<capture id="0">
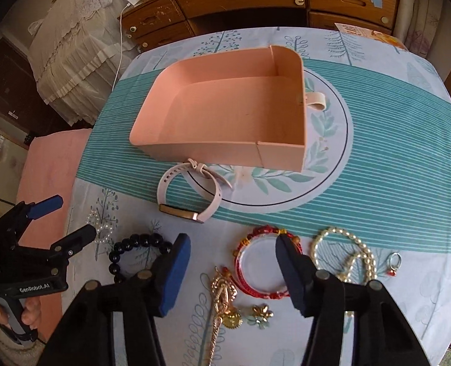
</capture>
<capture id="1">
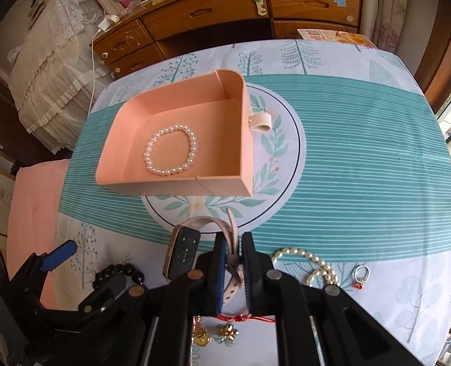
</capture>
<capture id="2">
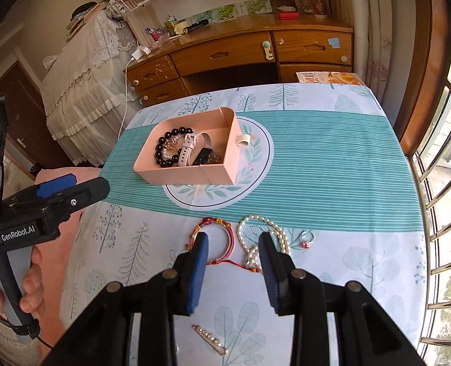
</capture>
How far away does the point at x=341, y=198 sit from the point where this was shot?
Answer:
0.218 m
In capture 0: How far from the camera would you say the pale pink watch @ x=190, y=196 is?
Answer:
0.194 m
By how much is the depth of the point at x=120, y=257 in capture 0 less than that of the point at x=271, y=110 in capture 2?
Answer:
0.150 m
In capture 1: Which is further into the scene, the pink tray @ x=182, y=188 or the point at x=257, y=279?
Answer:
the pink tray @ x=182, y=188
